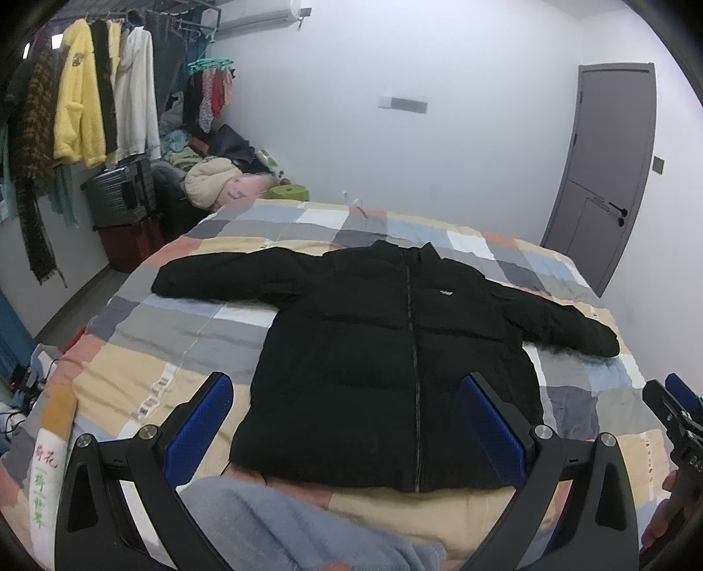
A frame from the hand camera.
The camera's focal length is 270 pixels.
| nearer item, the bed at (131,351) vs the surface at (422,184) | the bed at (131,351) |
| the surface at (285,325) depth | 0.56 m |
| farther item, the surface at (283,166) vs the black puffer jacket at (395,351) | the surface at (283,166) |
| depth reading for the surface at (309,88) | 1.58 m |
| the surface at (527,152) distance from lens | 1.54 m |
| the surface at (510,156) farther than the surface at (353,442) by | 1.26 m |
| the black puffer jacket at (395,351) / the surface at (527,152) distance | 2.08 m |
